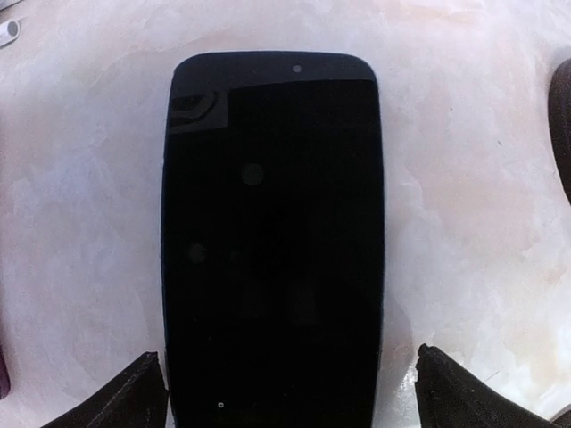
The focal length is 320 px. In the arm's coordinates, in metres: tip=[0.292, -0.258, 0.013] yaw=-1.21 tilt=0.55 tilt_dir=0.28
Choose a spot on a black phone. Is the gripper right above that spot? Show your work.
Black phone: at (272, 242)
Spot straight below the gripper: (290, 370)
Error right in the picture ≈ -0.004 m
Error up in the picture ≈ 0.042 m
Picture right, in the arm's axes = (cos(yaw), sin(yaw)) = (cos(-1.21), sin(-1.21)) = (0.353, -0.936)
Picture up, in the arm's axes = (-sin(yaw), cos(yaw)) = (0.936, 0.353)
Move = error right * picture right + error up * picture up = -0.004 * (0.353, -0.936) + 0.042 * (0.936, 0.353) = (0.038, 0.019) m
Target = tip + move = (0.292, -0.258) + (0.038, 0.019) = (0.330, -0.239) m
Length of the move = sqrt(0.038^2 + 0.019^2) = 0.042 m
Lined up (within 0.02 m)? 0.042 >= 0.02, so no
